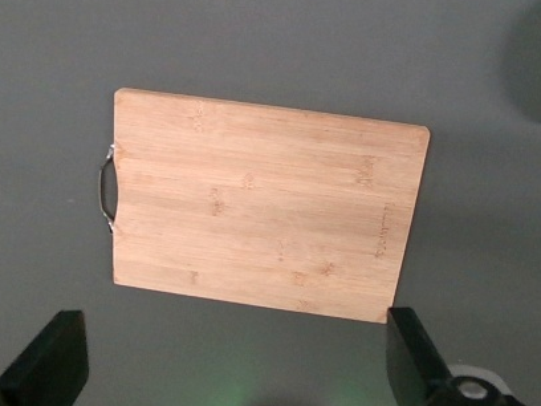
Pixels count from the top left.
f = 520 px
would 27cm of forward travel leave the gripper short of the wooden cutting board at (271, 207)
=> Yes
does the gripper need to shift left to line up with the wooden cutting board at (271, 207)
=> No
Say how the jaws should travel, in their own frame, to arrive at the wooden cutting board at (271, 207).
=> Right by 1.0cm, down by 3.8cm and forward by 39.7cm
